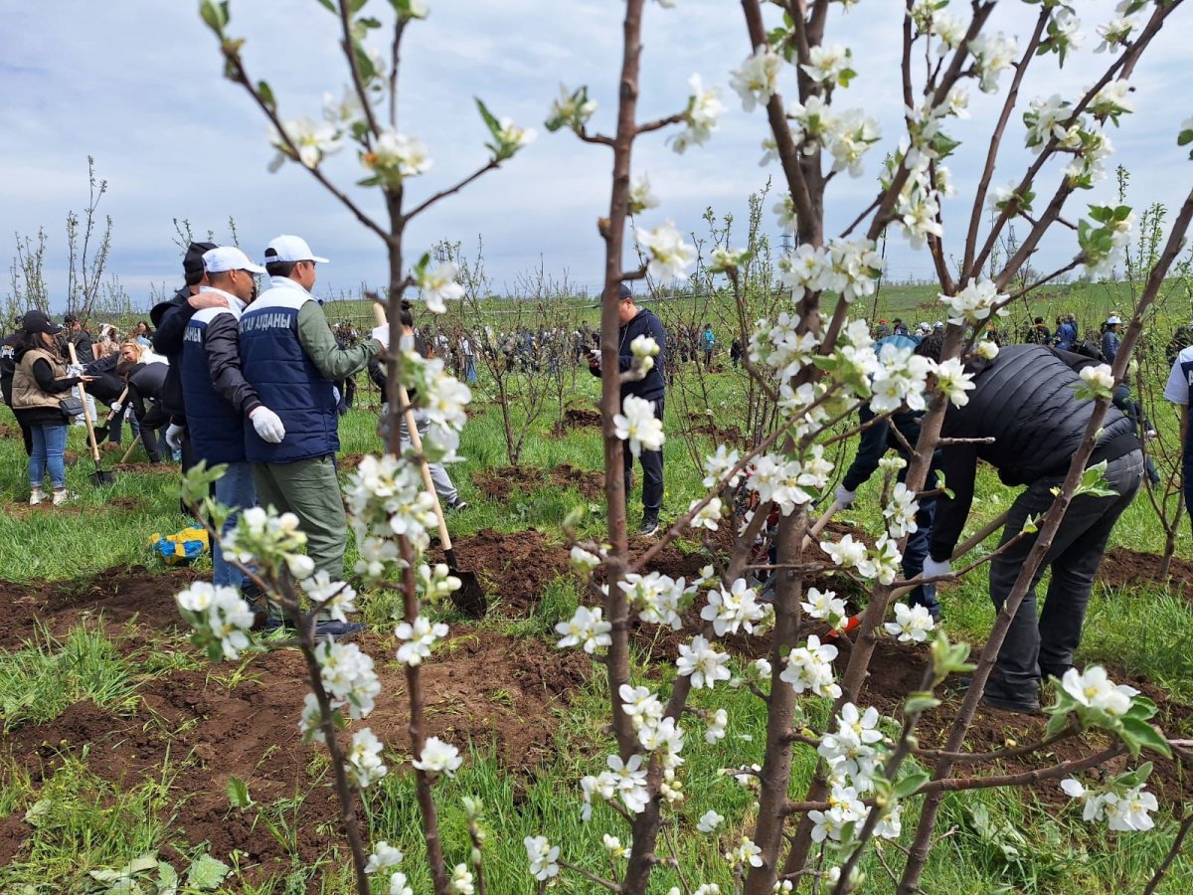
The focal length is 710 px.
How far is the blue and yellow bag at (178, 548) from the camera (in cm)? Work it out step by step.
Endpoints: (153, 550), (208, 536)
Physical size ≈ 38.2 cm
Size in the image = √((208 − 153)² + (550 − 536)²) = 57 px
Depth = focal length × physical size ÷ size in the image = 710 × 38.2 ÷ 57 = 475.8 cm
